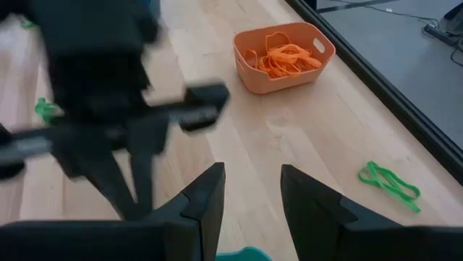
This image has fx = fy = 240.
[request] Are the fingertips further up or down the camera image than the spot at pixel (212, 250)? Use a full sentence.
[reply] The fingertips are further up in the camera image.
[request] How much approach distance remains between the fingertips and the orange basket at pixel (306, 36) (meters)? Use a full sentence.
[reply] To be level with the orange basket at pixel (306, 36), the gripper must still advance 0.355m.
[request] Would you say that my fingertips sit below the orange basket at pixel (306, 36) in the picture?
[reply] Yes.
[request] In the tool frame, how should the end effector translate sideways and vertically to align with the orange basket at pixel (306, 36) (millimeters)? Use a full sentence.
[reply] It's 119mm to the right and 67mm up in the gripper's frame.
